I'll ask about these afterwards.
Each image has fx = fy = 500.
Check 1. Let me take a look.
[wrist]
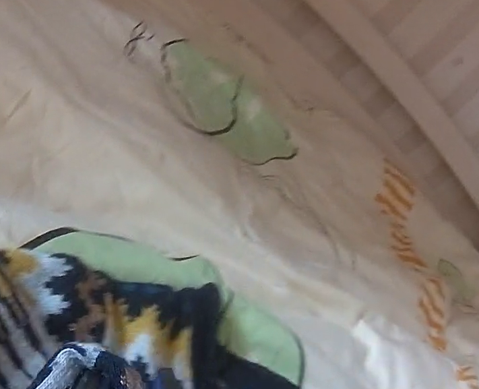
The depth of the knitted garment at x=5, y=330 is 16 centimeters.
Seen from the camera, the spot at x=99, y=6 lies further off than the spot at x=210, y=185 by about 14 centimeters.
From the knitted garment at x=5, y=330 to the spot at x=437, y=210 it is 100 centimeters.
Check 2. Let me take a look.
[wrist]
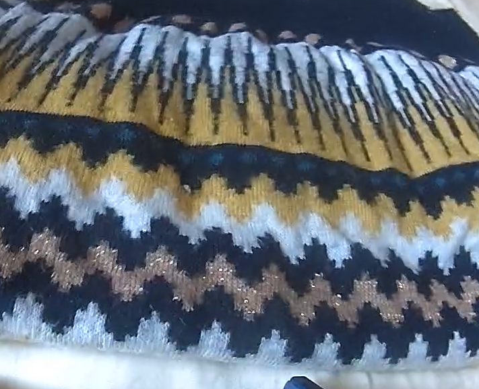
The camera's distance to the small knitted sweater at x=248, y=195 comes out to 17 centimeters.
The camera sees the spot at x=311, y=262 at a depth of 16 centimeters.
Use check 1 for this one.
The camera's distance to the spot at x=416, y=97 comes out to 101 centimeters.
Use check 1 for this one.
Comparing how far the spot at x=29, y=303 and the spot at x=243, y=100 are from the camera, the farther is the spot at x=243, y=100.
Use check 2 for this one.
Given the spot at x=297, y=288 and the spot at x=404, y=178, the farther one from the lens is the spot at x=404, y=178.
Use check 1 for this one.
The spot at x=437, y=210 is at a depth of 102 centimeters.
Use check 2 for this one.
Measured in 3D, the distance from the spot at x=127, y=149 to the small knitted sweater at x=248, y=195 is 4 centimeters.
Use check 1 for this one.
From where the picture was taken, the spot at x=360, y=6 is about 96 centimeters away.
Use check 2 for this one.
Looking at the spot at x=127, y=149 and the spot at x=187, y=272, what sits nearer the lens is the spot at x=187, y=272.
